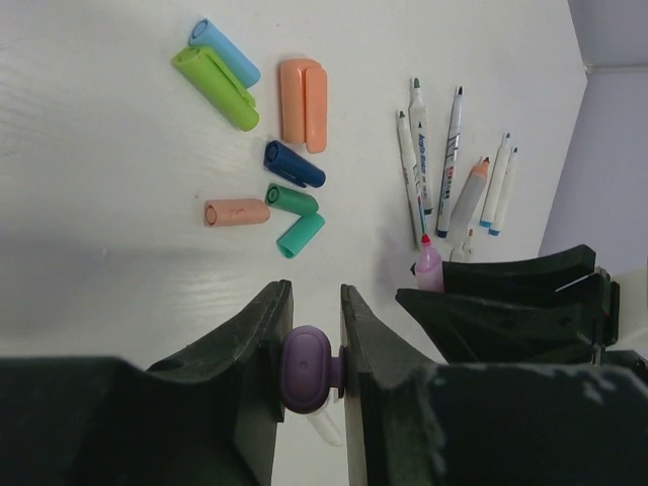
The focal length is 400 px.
> Figure out whether the spot at column 288, row 184 or the spot at column 2, row 320 is nearer the camera.
[A] the spot at column 288, row 184
[B] the spot at column 2, row 320
[B] the spot at column 2, row 320
> Figure out whether the spot at column 179, row 138 or the spot at column 299, row 31 is nearer the camera.
[A] the spot at column 179, row 138
[B] the spot at column 299, row 31
[A] the spot at column 179, row 138
> Figure out whether the spot at column 456, row 106 or the spot at column 104, row 313 is nearer the camera.
[A] the spot at column 456, row 106
[B] the spot at column 104, row 313
[B] the spot at column 104, row 313
